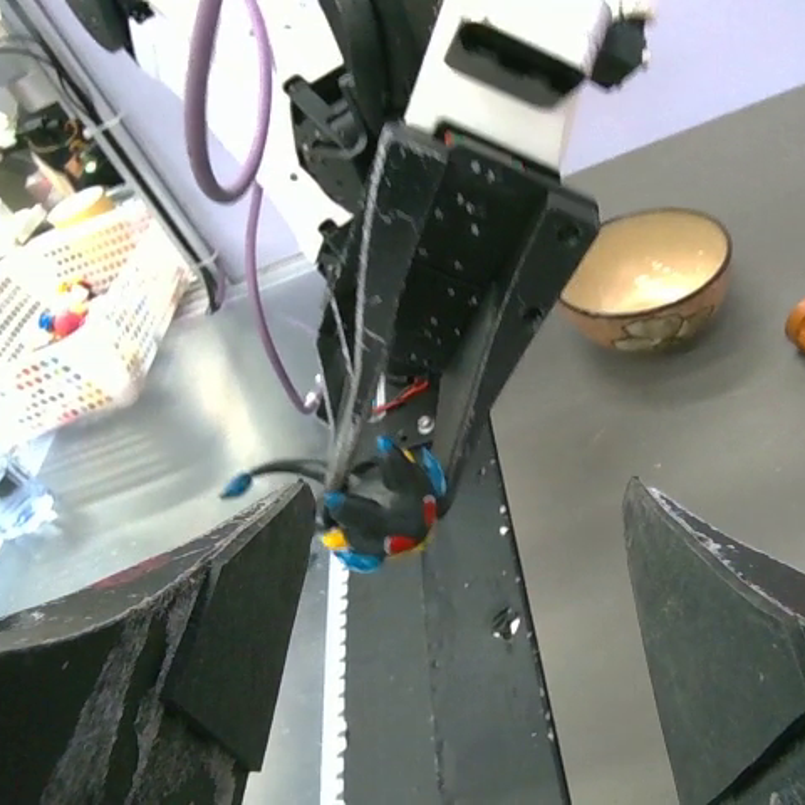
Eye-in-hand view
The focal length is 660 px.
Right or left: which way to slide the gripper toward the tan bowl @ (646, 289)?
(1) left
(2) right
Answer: (2) right
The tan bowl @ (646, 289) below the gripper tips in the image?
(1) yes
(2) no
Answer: (2) no
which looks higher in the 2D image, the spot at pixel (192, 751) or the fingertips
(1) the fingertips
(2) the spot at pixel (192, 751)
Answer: (1) the fingertips
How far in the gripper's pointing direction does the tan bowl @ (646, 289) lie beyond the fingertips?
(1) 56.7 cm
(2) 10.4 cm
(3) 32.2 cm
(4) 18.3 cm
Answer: (3) 32.2 cm
